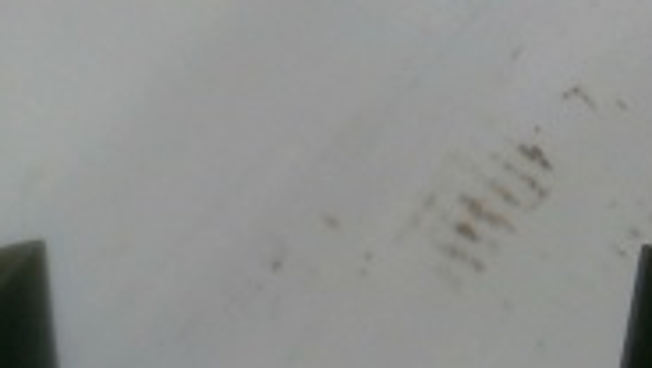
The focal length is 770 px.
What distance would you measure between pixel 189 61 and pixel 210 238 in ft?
0.28

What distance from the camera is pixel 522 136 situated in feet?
1.16

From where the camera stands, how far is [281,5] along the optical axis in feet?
1.20

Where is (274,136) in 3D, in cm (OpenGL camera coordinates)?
(-2.5, 2.1, -35.7)

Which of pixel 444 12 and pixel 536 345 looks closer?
pixel 536 345

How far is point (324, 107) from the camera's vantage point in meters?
0.36

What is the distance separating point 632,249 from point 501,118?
8.1 cm

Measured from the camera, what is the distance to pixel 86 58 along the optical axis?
14.39 inches

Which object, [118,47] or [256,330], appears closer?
[256,330]

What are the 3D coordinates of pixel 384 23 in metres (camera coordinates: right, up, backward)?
(0.025, 0.073, -0.364)

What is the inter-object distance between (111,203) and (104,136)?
32 mm

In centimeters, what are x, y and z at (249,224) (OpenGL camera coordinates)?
(-3.6, -1.9, -35.1)

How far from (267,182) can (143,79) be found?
3.04 inches

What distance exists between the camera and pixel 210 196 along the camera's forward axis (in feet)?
1.16

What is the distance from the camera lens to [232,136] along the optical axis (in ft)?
1.17

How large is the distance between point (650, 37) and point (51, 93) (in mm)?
275

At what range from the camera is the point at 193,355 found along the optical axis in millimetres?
342

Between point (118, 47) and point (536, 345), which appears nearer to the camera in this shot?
point (536, 345)

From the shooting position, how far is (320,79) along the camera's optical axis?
36.0 cm

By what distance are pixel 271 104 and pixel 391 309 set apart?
4.29 inches

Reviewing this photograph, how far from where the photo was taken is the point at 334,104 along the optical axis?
358 mm
